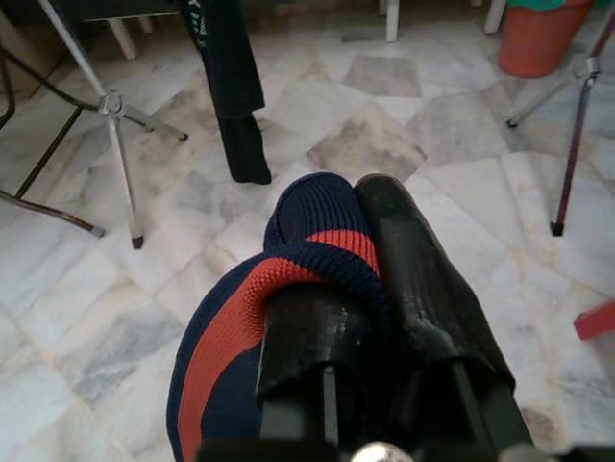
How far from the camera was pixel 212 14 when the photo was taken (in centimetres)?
70.3

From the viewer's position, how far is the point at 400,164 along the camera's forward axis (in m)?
1.123

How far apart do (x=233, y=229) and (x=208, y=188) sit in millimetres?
186

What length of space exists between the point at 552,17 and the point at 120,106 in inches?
48.62

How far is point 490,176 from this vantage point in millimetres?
1058

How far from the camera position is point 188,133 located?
51.73 inches

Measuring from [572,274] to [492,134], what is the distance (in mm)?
481

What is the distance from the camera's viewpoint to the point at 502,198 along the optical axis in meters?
1.010

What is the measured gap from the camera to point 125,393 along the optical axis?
0.822 meters

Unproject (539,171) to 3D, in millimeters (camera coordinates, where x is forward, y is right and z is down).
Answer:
(1052, 632, -150)

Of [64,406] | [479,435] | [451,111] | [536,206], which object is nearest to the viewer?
[479,435]

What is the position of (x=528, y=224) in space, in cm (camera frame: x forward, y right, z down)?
(95.7, 54.6, -0.6)

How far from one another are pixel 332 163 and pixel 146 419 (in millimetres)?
795

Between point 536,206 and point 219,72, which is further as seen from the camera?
point 536,206

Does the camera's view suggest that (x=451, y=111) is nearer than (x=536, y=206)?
No

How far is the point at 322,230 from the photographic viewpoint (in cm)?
6.4

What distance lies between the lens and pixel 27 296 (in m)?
0.985

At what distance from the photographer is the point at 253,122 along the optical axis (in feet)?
3.063

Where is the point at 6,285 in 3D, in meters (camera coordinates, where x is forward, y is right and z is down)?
(1.012, -0.788, 0.152)

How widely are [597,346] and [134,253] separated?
3.562ft

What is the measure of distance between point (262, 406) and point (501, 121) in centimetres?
131.3

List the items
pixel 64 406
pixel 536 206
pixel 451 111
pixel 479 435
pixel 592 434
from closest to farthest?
pixel 479 435
pixel 592 434
pixel 64 406
pixel 536 206
pixel 451 111

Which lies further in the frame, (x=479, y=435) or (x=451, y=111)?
(x=451, y=111)
